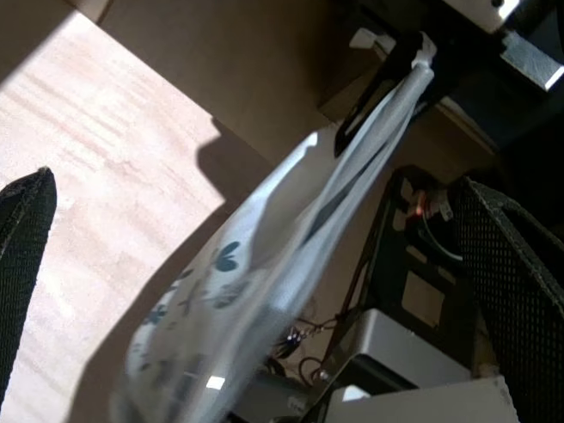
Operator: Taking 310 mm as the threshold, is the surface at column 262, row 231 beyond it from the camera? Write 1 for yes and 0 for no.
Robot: 0
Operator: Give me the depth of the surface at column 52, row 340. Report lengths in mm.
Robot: 292 mm
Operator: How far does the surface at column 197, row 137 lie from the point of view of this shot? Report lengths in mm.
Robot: 407 mm
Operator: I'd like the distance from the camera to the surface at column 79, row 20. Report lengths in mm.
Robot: 378 mm
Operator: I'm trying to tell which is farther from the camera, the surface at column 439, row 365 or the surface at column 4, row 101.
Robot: The surface at column 439, row 365
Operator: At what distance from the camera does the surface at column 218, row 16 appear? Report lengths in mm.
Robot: 1581 mm
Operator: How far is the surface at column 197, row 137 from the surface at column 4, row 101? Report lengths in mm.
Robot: 136 mm
